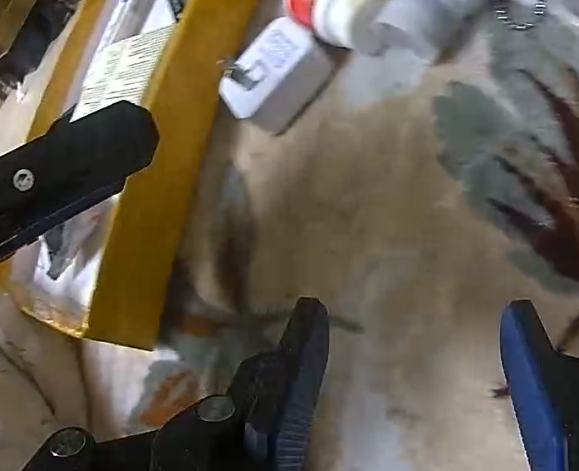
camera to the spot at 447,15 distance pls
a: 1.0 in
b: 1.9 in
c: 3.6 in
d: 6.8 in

d

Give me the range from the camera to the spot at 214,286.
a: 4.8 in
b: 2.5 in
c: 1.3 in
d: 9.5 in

d

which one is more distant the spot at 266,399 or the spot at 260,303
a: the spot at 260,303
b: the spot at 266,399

a

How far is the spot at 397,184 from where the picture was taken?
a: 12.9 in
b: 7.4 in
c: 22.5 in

b

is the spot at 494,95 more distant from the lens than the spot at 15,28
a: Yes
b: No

b

